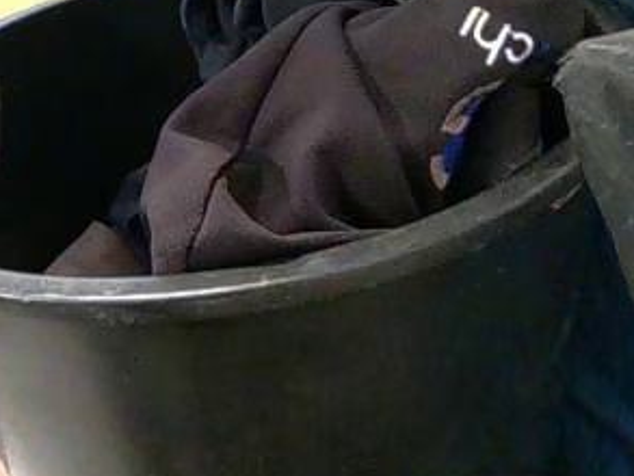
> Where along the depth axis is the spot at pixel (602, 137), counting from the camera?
9.6 cm
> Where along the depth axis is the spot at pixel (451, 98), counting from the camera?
21.4 cm
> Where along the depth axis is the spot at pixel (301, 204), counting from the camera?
20.8 cm
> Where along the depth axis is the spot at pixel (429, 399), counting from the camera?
25.0 cm
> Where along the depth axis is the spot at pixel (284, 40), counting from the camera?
24.4 cm
